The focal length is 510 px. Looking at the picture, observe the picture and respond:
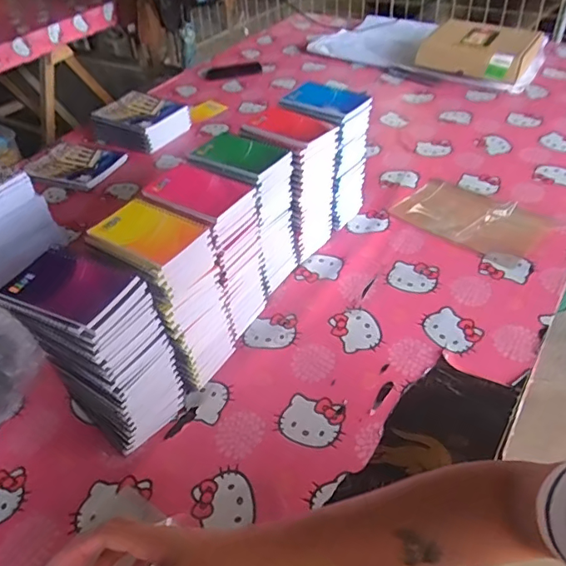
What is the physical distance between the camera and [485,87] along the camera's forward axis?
1.50 meters

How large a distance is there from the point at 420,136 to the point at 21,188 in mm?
893

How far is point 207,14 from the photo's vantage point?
2.38 metres

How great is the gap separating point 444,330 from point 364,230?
0.28 metres

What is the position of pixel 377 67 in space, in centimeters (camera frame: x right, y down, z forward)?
(29.0, -66.3, 156.0)

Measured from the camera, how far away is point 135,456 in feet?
2.12

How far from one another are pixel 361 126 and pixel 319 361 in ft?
1.32

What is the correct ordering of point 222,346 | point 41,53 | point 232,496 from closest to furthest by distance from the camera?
point 232,496
point 222,346
point 41,53

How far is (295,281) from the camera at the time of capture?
0.88 meters

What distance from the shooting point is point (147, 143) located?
126.3 cm

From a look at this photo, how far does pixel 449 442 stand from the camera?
2.075 feet

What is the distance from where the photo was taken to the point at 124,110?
4.316 feet

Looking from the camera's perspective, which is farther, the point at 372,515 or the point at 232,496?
the point at 232,496

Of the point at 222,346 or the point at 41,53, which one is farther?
the point at 41,53

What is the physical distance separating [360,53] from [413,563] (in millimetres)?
1545

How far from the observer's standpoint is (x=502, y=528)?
1.279 feet

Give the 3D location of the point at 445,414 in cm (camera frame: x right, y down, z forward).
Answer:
(21.2, 17.1, 66.2)

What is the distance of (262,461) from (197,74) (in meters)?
1.37

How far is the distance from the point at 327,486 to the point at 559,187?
0.81 m

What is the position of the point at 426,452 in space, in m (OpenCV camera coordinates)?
(0.177, 0.209, 0.628)

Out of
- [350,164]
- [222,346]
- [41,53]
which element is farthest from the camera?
[41,53]

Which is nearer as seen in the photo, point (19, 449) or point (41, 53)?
point (19, 449)

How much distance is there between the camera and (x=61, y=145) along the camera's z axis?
1296mm
